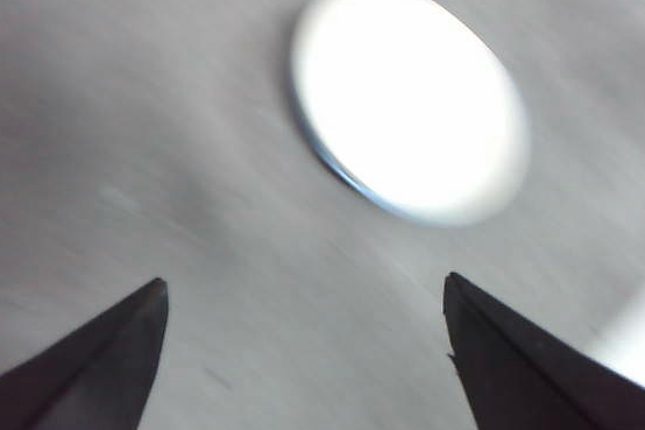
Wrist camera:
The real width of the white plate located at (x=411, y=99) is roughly 0.243 meters.
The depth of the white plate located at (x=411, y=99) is 0.460 meters.
